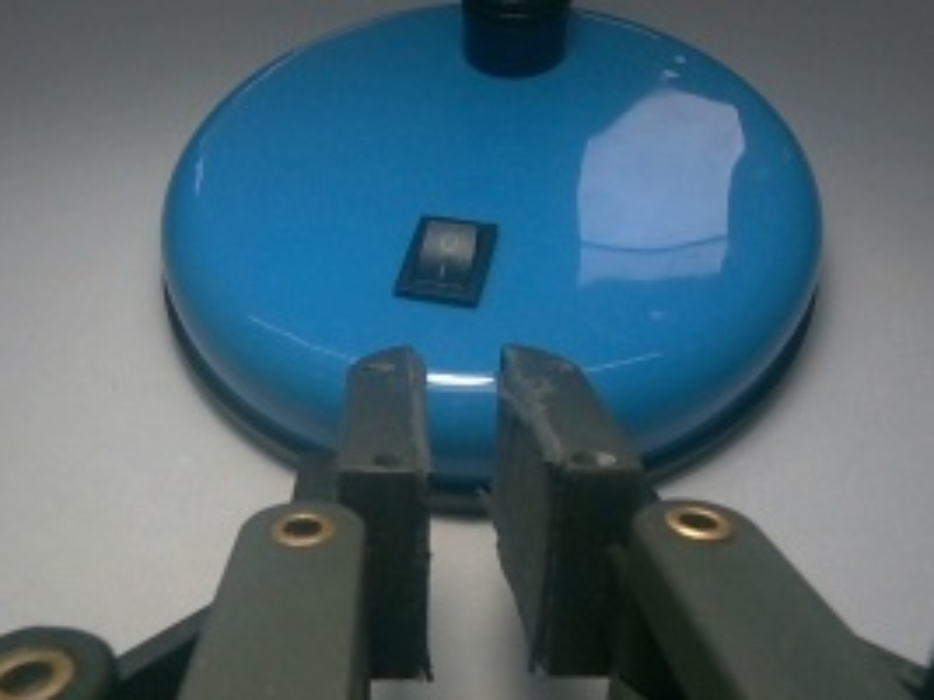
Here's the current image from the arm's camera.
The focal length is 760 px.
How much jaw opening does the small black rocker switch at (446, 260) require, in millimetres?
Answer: about 15 millimetres
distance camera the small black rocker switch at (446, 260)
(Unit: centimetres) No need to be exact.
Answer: about 14 centimetres
